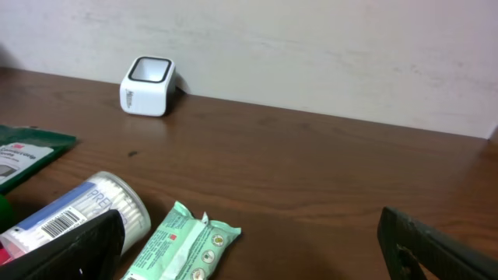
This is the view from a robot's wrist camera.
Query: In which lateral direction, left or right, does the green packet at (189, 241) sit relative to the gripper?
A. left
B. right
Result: A
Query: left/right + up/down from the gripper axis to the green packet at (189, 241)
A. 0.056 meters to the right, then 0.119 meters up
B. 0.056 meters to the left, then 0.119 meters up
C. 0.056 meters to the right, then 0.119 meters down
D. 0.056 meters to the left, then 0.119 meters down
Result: D
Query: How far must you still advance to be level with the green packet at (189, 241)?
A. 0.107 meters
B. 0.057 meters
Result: A
